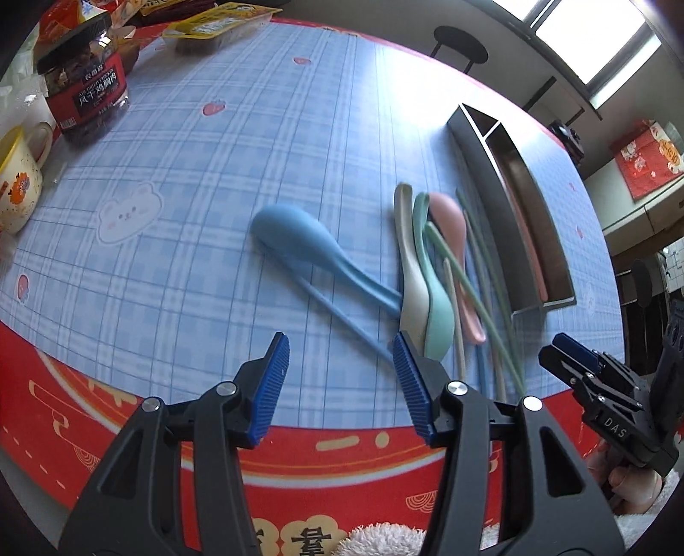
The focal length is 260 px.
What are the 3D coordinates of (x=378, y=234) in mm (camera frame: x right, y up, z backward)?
(30, 32, -208)

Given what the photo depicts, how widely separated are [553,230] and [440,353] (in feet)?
0.73

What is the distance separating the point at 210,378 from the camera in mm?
142

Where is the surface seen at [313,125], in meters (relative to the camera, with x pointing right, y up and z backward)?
(-0.028, 0.148, -0.231)

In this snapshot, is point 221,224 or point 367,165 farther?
point 367,165

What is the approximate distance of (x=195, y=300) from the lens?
155 mm

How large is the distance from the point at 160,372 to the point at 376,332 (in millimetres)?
152

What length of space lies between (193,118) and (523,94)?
5.295ft

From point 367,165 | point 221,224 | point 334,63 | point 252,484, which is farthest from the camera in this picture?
point 334,63

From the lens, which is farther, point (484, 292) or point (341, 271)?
point (484, 292)

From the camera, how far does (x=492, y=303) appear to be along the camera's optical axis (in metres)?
0.22

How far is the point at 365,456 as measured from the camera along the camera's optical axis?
5.92 inches

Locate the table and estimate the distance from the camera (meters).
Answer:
[214, 180], 0.185 meters

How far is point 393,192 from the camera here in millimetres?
228

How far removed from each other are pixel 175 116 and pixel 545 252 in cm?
44.6

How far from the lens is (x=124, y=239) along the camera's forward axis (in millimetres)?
149

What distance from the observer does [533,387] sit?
8.07 inches

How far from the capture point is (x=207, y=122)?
202 mm

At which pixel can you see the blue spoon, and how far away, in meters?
(308, 244), 0.172 meters
